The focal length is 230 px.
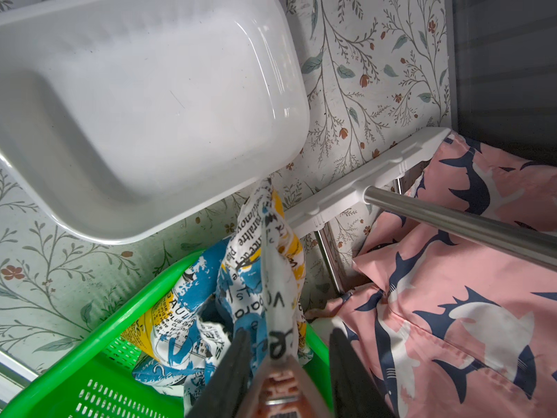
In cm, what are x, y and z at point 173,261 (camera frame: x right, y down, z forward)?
(-13.1, 6.2, 30.0)

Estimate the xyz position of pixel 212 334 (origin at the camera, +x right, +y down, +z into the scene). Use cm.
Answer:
(-5.1, 9.2, 18.6)

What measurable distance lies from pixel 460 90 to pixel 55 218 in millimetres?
607

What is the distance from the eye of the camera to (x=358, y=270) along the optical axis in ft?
1.338

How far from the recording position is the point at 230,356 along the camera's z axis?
79 mm

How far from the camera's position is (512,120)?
1.247 feet

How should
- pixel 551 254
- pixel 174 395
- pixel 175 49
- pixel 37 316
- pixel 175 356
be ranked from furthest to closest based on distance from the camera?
pixel 174 395, pixel 37 316, pixel 175 49, pixel 175 356, pixel 551 254

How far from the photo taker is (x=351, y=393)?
6.4 cm

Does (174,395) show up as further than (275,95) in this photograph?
Yes

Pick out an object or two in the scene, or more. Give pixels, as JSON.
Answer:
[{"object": "pink clothespin", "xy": [281, 391]}]

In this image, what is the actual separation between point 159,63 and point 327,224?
0.950 feet

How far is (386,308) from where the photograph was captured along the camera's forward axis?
0.327 metres

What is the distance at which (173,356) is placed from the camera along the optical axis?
0.214 m

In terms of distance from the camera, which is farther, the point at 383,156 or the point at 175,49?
the point at 383,156

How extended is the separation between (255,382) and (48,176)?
0.233m

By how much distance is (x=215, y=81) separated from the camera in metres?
0.259

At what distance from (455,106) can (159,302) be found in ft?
1.848

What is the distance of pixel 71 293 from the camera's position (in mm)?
268
